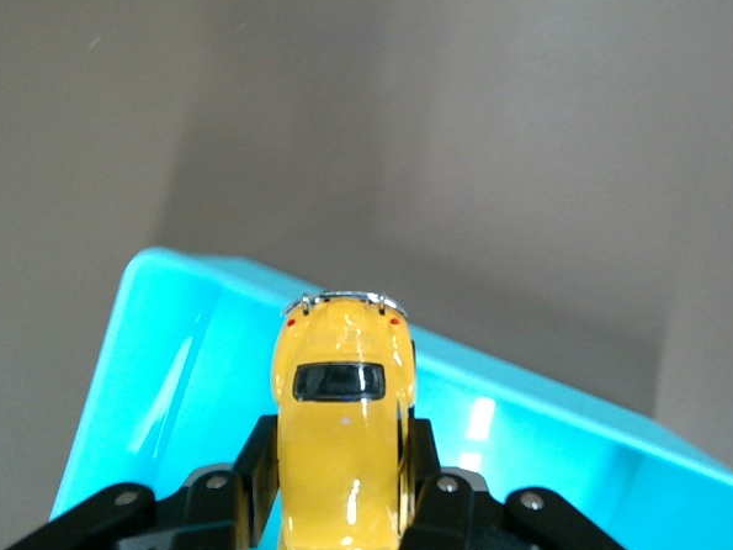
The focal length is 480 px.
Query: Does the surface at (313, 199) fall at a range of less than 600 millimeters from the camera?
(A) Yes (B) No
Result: (A)
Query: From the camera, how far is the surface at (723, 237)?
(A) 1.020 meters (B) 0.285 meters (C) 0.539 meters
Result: (B)
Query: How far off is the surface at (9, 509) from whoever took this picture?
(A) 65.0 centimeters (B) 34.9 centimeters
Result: (B)
